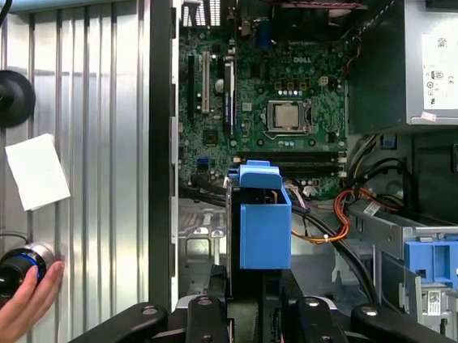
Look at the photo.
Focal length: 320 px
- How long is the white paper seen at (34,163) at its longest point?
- About 96 mm, I think.
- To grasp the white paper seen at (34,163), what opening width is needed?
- Approximately 67 mm.
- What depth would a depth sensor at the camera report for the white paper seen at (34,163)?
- I'd say 457 mm.
